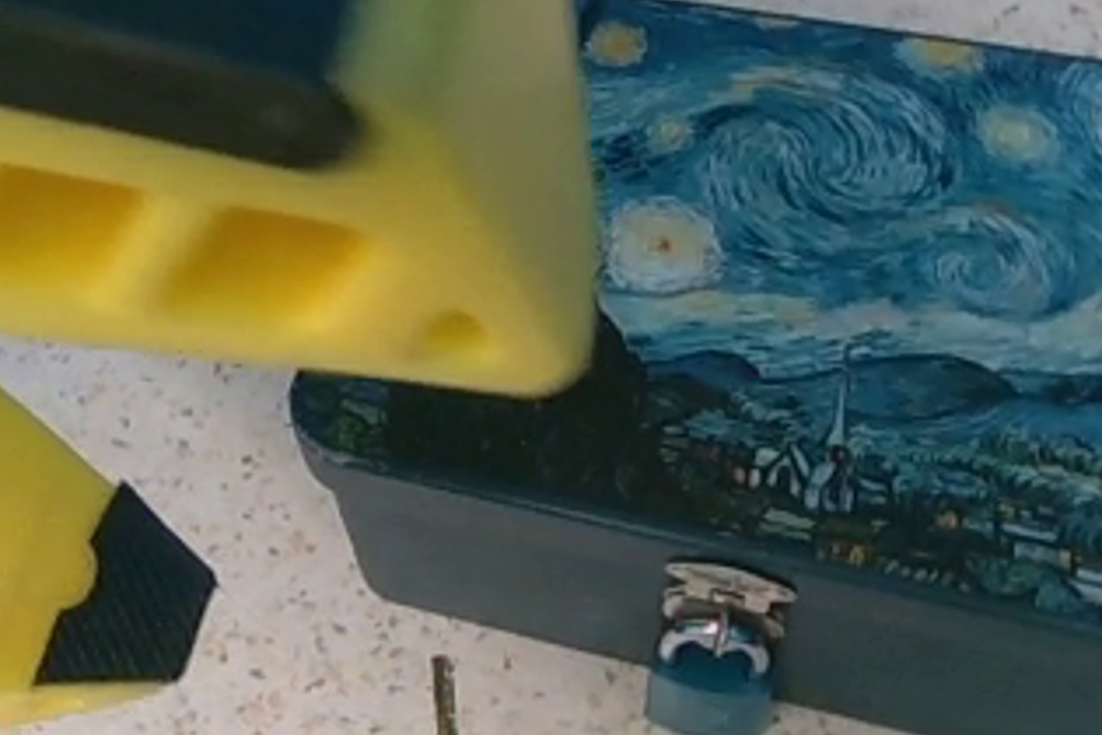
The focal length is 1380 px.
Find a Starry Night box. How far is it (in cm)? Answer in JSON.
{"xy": [928, 376], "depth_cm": 24.9}
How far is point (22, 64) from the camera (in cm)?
5.2
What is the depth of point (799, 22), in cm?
29.9
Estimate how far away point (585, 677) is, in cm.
30.0
